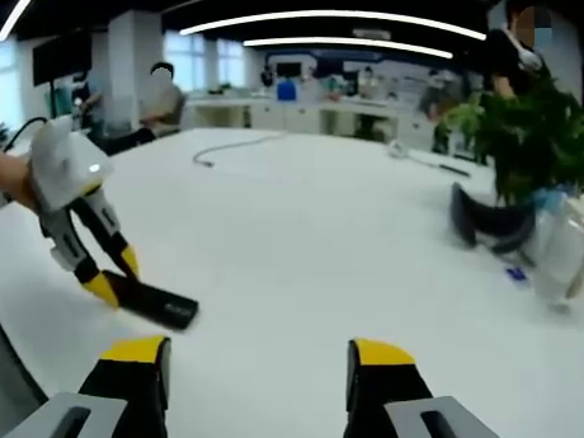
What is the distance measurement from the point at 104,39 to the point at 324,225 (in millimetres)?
4074

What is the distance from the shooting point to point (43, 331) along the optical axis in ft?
0.609

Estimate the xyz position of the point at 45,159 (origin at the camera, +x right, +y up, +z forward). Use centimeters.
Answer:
(-20.0, 4.8, 14.8)

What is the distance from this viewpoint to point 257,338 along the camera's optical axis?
24.1 cm

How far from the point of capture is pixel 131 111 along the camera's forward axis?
9.002 feet

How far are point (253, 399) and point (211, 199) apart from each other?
396 millimetres

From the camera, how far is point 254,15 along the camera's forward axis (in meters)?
3.606

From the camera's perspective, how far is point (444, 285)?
12.24 inches

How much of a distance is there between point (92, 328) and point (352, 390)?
0.274 m

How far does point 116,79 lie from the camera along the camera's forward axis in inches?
106.13

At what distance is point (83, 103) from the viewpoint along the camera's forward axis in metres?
1.647

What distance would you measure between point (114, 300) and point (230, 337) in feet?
0.443

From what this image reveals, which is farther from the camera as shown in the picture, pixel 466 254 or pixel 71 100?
pixel 71 100

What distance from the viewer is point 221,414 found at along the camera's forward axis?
16.6cm

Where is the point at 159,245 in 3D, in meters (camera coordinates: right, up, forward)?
(-0.194, -0.041, 0.362)

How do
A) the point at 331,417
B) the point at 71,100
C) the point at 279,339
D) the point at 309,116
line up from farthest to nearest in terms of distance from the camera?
the point at 309,116 > the point at 71,100 > the point at 279,339 > the point at 331,417

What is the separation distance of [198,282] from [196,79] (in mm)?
4935

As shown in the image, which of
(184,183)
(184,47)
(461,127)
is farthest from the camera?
(184,47)

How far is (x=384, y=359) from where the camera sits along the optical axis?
0.089 meters

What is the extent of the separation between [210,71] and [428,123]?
4.002m

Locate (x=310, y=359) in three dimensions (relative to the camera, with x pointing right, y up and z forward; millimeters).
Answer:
(20, -128, 222)

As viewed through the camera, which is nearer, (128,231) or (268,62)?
(128,231)

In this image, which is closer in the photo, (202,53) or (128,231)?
(128,231)
